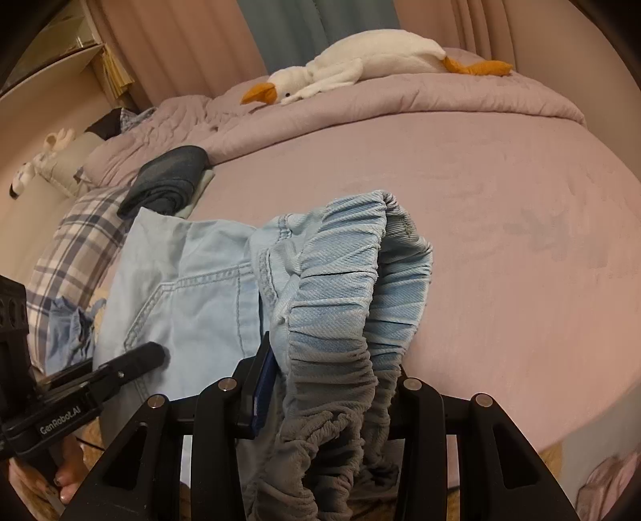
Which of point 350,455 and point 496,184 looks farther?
point 496,184

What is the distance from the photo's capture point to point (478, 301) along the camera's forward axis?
0.20 m

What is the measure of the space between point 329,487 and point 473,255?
0.25 m

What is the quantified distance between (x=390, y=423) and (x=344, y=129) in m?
0.59

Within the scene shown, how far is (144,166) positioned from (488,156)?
82.2 cm

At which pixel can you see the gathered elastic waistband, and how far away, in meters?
(353, 289), 0.078 meters

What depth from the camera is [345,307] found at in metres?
0.08

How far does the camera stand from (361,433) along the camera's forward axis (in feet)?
0.26

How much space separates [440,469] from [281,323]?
7.4cm

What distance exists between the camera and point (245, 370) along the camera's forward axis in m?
0.09

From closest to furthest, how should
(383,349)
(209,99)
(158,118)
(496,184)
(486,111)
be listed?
(383,349)
(496,184)
(486,111)
(158,118)
(209,99)

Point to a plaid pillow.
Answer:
[76,249]

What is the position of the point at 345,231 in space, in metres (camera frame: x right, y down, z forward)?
(0.009, -0.014, 0.085)

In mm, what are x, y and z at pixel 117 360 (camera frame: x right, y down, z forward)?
(-128, 55, 112)

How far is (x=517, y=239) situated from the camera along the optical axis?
22.1 cm

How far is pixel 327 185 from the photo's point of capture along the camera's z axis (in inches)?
15.26

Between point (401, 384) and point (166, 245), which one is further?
point (166, 245)

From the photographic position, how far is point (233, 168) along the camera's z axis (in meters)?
0.57

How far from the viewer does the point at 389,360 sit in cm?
9.5
